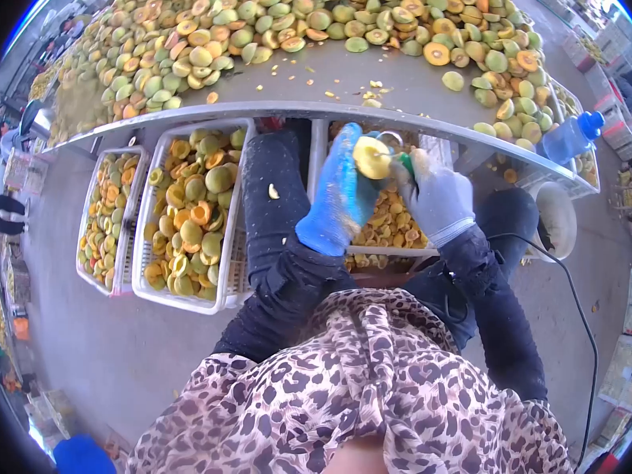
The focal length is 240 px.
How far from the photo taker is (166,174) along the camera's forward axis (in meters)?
0.636

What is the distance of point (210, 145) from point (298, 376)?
61.4 centimetres

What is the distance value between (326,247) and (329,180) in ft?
0.236

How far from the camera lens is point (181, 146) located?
2.040 feet

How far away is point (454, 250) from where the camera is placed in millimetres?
240

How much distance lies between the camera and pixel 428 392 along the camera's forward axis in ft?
0.484

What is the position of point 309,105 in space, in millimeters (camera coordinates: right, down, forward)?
(-14, -233, 387)

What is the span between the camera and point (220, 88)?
0.491 metres

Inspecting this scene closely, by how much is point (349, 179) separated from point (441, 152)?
0.419 metres

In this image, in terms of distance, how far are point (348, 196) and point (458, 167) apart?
48.4 cm

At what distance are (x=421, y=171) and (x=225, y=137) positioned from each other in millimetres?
574

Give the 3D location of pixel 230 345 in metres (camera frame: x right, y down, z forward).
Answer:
(-0.107, 0.134, 0.267)

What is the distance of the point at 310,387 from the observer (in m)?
0.162

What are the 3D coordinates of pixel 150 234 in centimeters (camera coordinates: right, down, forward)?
(-49.6, -0.6, 60.2)

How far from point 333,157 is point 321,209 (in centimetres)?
5.8

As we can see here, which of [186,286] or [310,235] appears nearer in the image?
[310,235]

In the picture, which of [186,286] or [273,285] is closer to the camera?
[273,285]

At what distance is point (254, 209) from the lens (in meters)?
0.427

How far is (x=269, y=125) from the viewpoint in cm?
78.1

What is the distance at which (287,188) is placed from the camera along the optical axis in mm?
432
